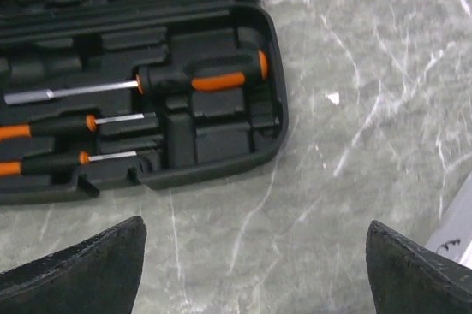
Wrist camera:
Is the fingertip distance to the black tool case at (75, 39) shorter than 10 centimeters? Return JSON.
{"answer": false}
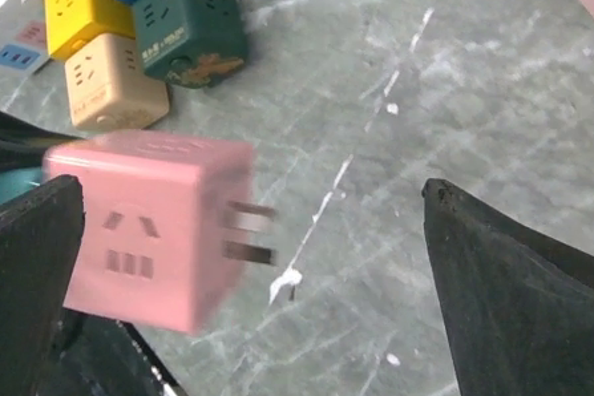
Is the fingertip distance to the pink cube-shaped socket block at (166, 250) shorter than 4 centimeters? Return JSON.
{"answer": false}
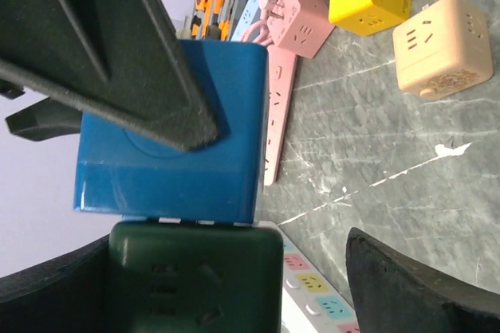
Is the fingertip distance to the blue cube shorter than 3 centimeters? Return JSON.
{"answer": false}
